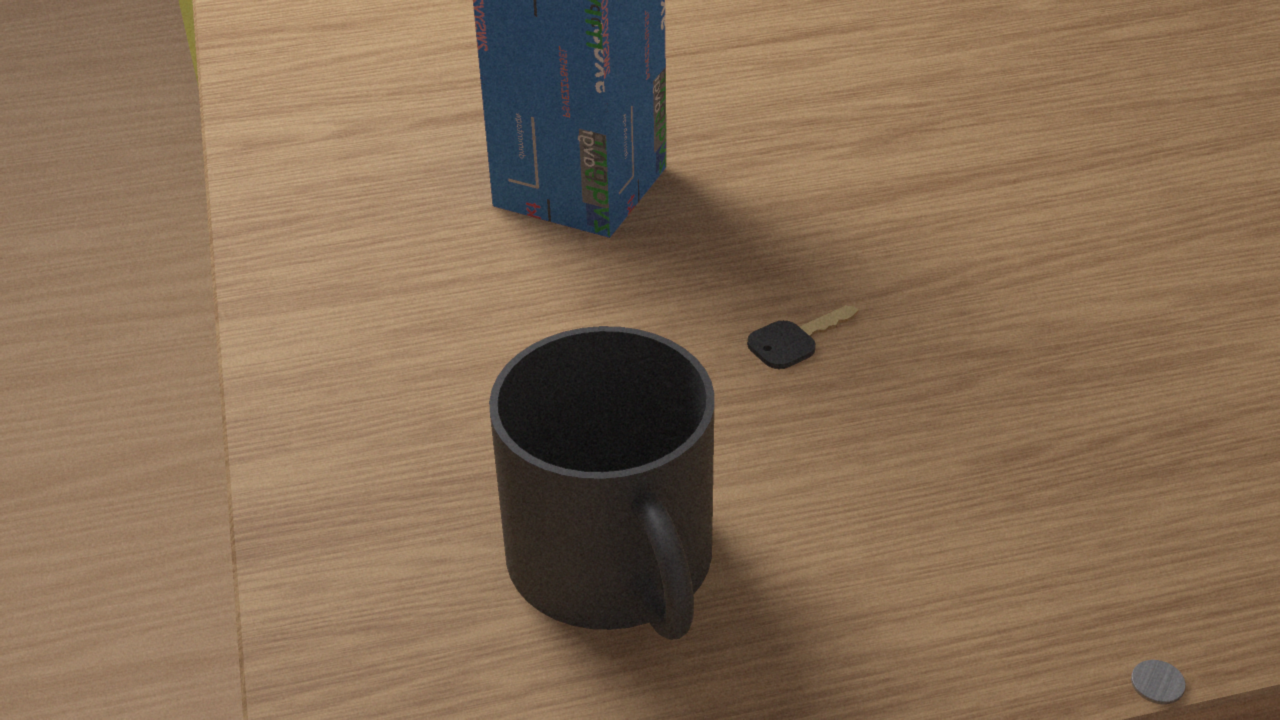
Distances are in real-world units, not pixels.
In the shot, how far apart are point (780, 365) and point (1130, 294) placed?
0.566 ft

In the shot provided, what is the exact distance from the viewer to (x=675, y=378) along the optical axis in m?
0.610

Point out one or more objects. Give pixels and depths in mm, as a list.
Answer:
- coin (1158, 681): 578 mm
- mug (613, 516): 563 mm

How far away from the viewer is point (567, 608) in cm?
59.9

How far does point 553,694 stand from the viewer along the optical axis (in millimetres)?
581

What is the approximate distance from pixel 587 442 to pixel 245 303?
20.5cm

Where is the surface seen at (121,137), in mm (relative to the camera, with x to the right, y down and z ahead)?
(-764, -328, 2373)

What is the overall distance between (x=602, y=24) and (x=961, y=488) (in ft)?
0.835

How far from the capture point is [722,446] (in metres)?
0.676

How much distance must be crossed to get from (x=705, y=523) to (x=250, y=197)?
0.343 m

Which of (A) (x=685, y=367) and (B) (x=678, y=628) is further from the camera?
(A) (x=685, y=367)

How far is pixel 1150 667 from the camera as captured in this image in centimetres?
58.2

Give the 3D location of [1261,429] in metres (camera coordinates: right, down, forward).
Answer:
(0.261, 0.029, 0.678)

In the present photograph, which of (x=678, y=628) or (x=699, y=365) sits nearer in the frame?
(x=678, y=628)

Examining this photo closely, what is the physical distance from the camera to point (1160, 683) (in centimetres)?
57.7

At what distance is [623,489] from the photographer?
1.820 ft

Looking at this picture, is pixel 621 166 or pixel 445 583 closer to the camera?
pixel 445 583

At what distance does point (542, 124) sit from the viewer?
0.760 metres
